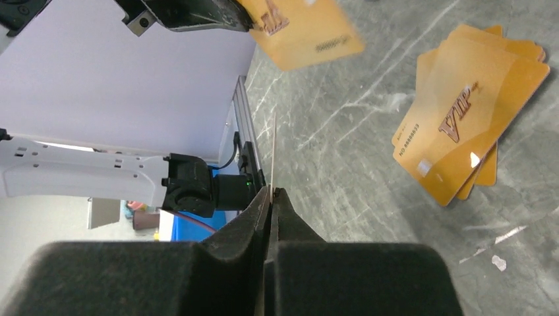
**So how long's the orange-tan credit card seen at (484,80)?
[A] 5.2cm [B] 8.6cm**
[B] 8.6cm

**Distance of the orange-tan credit card seen at (484,80) from the lens?
[A] 30.4cm [B] 15.1cm**
[B] 15.1cm

